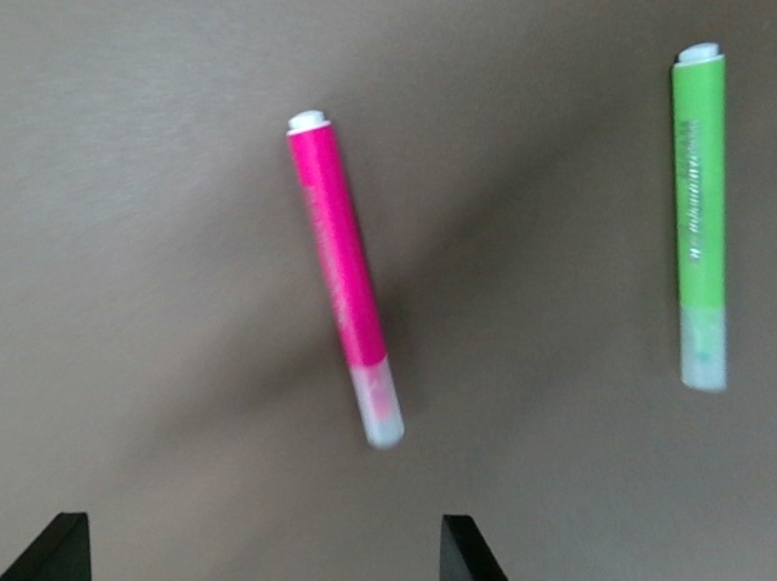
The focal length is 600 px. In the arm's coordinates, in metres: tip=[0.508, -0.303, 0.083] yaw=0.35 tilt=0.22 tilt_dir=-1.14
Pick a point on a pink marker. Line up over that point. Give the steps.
Pink marker: pixel (311, 136)
Going straight down, the gripper lands at: (275, 389)
Error right in the image ≈ 0.017 m
Error up in the image ≈ 0.101 m
Image right, in the arm's axes = (cos(yaw), sin(yaw)) = (cos(0.35), sin(0.35)) = (0.939, 0.343)
Image up, in the arm's axes = (-sin(yaw), cos(yaw)) = (-0.343, 0.939)
Move = error right * image right + error up * image up = 0.017 * (0.939, 0.343) + 0.101 * (-0.343, 0.939) = (-0.019, 0.101) m
Target = tip + move = (0.508, -0.303) + (-0.019, 0.101) = (0.489, -0.202) m
Distance to move = sqrt((-0.019)^2 + 0.101^2) = 0.103 m
Lined up to begin with (within 0.02 m)? 0.103 >= 0.02, so no
